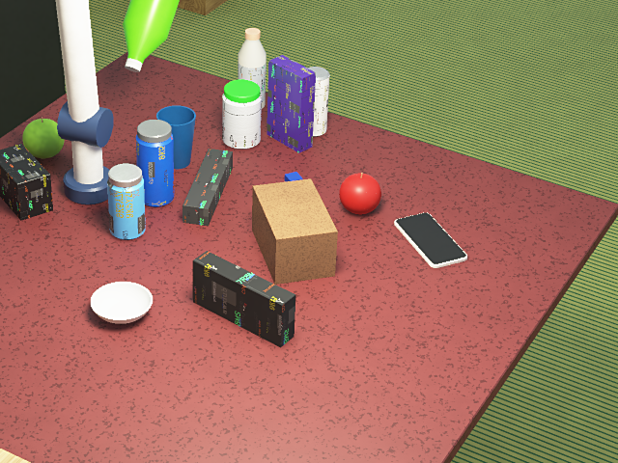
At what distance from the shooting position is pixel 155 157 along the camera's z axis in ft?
8.104

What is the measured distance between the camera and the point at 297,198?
2411 millimetres

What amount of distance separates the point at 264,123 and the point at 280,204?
0.439 metres

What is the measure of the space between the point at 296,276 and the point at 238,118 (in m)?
0.432

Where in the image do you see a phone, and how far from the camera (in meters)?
(431,240), 2.474 meters

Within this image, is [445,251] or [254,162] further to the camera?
[254,162]

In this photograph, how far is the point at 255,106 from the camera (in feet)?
8.729

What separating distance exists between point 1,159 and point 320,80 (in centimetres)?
62.4

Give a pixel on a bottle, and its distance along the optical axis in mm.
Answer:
(253, 61), 2767 mm

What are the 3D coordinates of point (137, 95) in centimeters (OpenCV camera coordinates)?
(-35.4, -28.2, 286.7)

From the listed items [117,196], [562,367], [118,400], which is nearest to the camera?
[118,400]

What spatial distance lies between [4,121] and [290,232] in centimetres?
180.4

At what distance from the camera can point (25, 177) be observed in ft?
8.072

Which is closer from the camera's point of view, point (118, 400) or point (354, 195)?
point (118, 400)

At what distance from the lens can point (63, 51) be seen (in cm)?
237.0

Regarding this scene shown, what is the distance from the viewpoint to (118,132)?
9.003 feet

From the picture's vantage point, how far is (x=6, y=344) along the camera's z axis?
2.210 metres

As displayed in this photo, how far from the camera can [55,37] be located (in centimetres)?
398.9

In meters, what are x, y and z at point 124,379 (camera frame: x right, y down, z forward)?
(-0.287, 0.230, 2.154)
